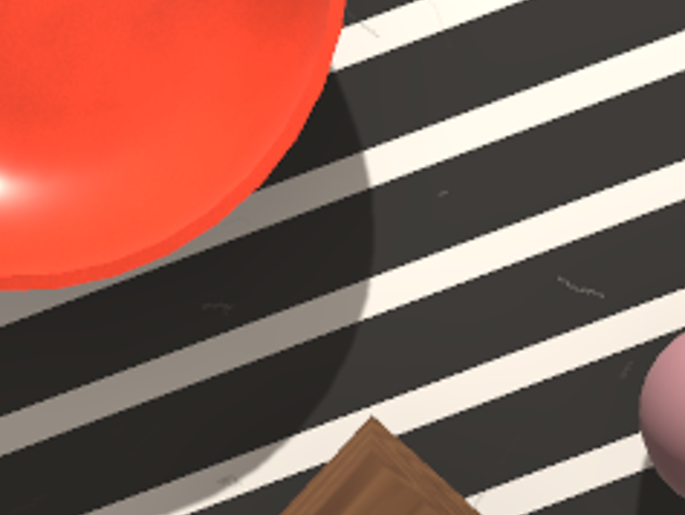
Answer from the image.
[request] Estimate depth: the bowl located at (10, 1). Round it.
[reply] around 22 centimetres
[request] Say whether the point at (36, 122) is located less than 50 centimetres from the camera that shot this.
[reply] yes
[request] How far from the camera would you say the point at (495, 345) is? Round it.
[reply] around 21 centimetres
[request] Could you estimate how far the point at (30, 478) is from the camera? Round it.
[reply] around 22 centimetres
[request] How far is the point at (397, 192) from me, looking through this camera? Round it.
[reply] around 21 centimetres
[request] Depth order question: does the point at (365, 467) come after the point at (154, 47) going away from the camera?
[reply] no
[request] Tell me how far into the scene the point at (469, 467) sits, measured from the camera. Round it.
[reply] around 21 centimetres
